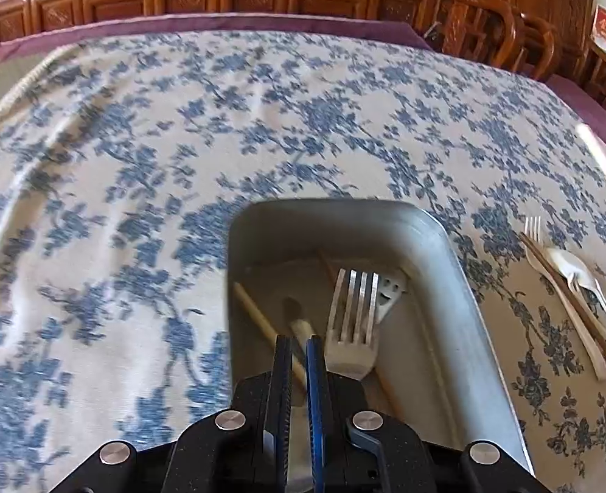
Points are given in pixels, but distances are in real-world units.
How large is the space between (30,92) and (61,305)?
37.5cm

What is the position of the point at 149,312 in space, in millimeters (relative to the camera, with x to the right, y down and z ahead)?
(-92, 39, 208)

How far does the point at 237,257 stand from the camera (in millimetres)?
204

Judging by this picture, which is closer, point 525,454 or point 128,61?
point 525,454

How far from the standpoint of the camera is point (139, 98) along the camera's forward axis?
1.223 ft

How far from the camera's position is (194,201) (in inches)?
10.80

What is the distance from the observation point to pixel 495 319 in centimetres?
23.4

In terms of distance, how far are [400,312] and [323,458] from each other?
16.7cm

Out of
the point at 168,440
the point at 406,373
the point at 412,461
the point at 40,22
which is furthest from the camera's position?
the point at 40,22

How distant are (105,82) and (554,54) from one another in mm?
932

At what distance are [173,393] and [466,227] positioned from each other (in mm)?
252

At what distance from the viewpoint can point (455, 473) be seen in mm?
66

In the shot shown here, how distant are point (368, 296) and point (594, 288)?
0.705 ft

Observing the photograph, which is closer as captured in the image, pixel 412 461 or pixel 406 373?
pixel 412 461

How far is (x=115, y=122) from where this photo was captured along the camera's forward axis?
339 mm

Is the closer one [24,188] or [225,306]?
[225,306]

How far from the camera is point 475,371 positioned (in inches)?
6.65

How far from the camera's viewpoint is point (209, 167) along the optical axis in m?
0.302

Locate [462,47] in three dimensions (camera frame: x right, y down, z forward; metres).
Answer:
(0.441, -0.552, 0.864)

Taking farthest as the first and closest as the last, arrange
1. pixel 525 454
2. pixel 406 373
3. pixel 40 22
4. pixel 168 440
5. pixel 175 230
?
pixel 40 22, pixel 175 230, pixel 406 373, pixel 168 440, pixel 525 454

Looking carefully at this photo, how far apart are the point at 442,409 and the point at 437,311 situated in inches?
2.29

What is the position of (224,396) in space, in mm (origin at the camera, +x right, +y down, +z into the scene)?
(-41, 79, 183)

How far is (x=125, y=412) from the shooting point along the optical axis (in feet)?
0.547
